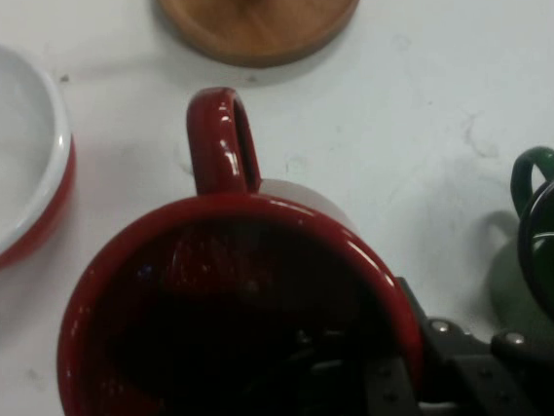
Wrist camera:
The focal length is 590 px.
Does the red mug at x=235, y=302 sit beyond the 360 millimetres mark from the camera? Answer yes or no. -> No
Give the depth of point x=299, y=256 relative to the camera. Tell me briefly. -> Seen from the camera, point x=299, y=256 lies at a depth of 177 millimetres.
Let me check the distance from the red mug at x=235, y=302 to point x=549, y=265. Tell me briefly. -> A straight line from the red mug at x=235, y=302 to point x=549, y=265 would be 222 millimetres long.
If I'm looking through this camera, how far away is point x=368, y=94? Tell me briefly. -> Point x=368, y=94 lies at roughly 381 millimetres from the camera.
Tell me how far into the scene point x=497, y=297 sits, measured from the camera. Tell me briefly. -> The camera sees point x=497, y=297 at a depth of 325 millimetres.
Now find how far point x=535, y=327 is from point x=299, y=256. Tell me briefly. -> The vector from point x=299, y=256 to point x=535, y=327 has a length of 174 millimetres.
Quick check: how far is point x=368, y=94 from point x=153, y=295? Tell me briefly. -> The distance from point x=368, y=94 to point x=153, y=295 is 246 millimetres.
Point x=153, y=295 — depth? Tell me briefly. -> In this image, the depth of point x=153, y=295 is roughly 177 millimetres.
